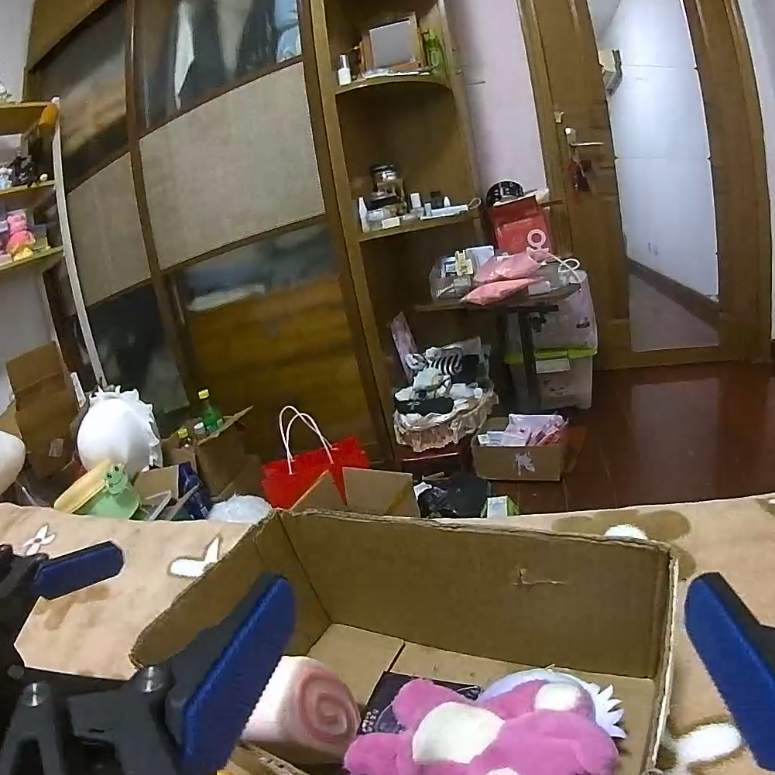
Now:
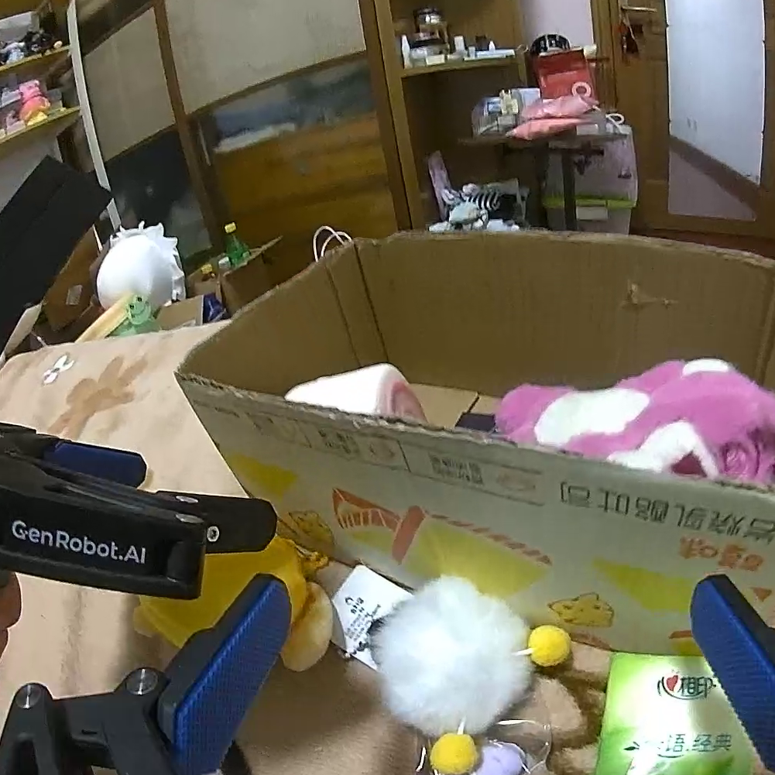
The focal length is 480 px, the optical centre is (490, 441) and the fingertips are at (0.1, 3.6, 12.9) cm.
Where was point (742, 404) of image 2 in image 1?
[567, 755]
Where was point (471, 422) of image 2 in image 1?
[387, 685]
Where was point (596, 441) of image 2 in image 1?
[447, 773]
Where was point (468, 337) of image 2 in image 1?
[389, 599]
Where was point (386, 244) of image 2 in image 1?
[303, 517]
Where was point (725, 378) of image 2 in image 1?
[561, 724]
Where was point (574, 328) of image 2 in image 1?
[477, 600]
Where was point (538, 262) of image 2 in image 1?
[432, 546]
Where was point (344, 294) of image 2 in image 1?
[273, 562]
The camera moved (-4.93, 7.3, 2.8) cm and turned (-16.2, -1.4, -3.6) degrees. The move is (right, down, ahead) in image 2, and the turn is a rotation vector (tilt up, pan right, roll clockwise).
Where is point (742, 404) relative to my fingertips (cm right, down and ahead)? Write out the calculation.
Same point in image 1: (567, 755)
Lens distortion: too large to triangulate
Depth ≈ 12.4 cm
Right of the camera ≈ 7.2 cm
Down from the camera ≈ -1.1 cm
Offset = (right, down, depth) − fingertips = (7.2, -1.1, 12.4) − (0.1, 3.6, 12.9) = (7.1, -4.7, -0.5) cm
Between the fingers? no
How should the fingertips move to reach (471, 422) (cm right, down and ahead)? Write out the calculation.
Same point in image 1: (387, 685)
Lens distortion: too large to triangulate
Depth ≈ 25.4 cm
Right of the camera = (x − centre x) × depth / focal length = (471 − 490) × 25.4 / 480 = -1.0 cm
Down from the camera = (y − centre y) × depth / focal length = (422 − 441) × 25.4 / 480 = -1.0 cm
Offset = (right, down, depth) − fingertips = (-1.0, -1.0, 25.4) − (0.1, 3.6, 12.9) = (-1.1, -4.6, 12.5) cm
Between the fingers? no
